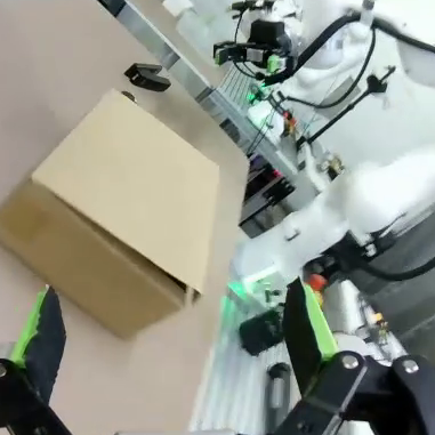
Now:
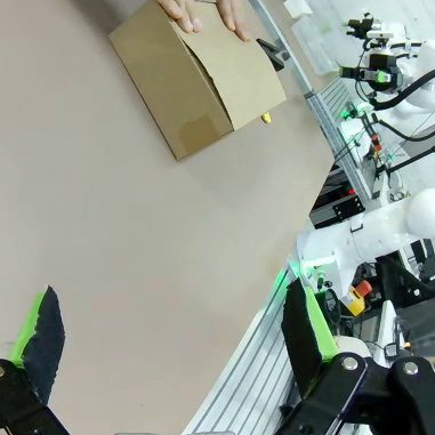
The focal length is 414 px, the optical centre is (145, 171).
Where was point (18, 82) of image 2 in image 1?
out of view
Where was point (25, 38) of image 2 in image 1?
out of view
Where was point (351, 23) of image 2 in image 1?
[234, 6]
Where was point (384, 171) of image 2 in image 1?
[304, 142]
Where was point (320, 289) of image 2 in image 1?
[269, 302]
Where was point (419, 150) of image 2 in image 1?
[335, 112]
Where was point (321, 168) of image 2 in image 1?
[236, 181]
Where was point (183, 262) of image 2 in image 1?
[97, 378]
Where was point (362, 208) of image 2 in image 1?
[291, 188]
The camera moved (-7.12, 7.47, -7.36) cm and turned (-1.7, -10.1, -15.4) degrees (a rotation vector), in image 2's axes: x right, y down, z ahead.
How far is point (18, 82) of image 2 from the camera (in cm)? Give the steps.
Match in image 1: out of view, so can't triangulate
Estimated depth ≈ 37.1 cm
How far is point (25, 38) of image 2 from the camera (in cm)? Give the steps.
Match in image 1: out of view, so can't triangulate
Estimated depth ≈ 39.9 cm
